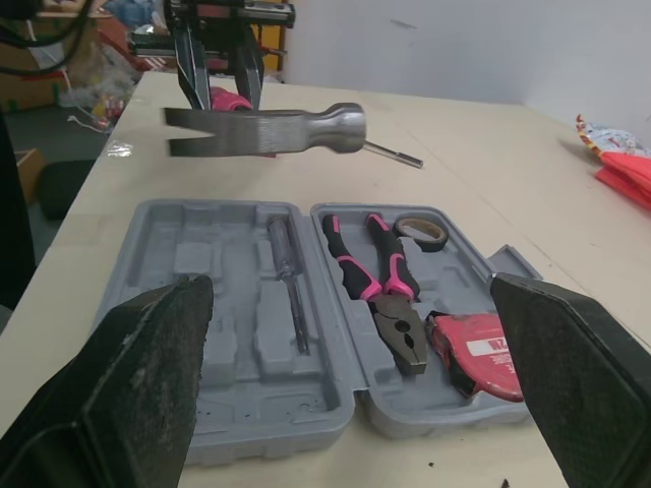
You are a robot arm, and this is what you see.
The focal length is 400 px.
- depth at the spot at (128, 350): 6 centimetres.
- deeper object, the spot at (209, 102) vs the spot at (352, 405): The spot at (209, 102).
- the spot at (553, 406) depth estimate: 7 centimetres.
- nearer item, the spot at (100, 371) vs the spot at (393, 154): The spot at (100, 371).
- distance from camera to the spot at (570, 306): 7 centimetres.
- the spot at (570, 306) ↔ the spot at (553, 406) distance: 2 centimetres.
